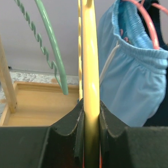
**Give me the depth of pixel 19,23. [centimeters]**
Approx. 63.8 centimeters

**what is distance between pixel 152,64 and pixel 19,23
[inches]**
Approx. 23.4 inches

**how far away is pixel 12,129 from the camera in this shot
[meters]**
Approx. 0.035 meters

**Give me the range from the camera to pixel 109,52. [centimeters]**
Approx. 48.5 centimeters

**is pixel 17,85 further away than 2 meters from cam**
No

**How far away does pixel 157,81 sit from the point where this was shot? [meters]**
Approx. 0.264 meters

